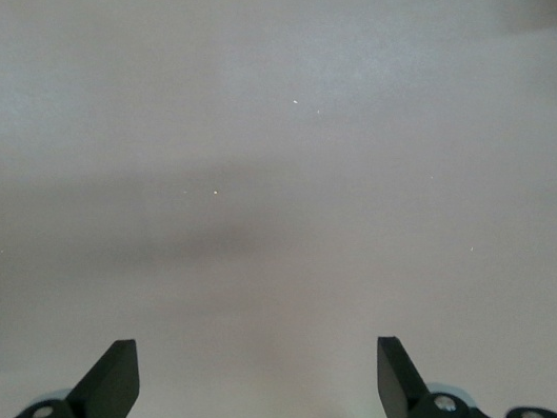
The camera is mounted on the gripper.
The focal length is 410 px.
What's the distance to point 170,158 from the camera position? Report lengths in centimetres. Answer: 58.9
quick q: point 261,360 farther from cam than point 164,103? Answer yes or no. Answer: yes
In this picture, how far from the camera is point 540,285? Report lengths in centimetres. Answer: 62.1
Could you tell me how far apart point 540,285 and point 261,360 really are? Report lengths in centimetres. Answer: 45.2
What distance separates point 242,152 from the camera? Report lengths in centimetres. Answer: 58.3
Please report the distance between the lens and point 390,274. Report lengths in centimetres. Answer: 62.3
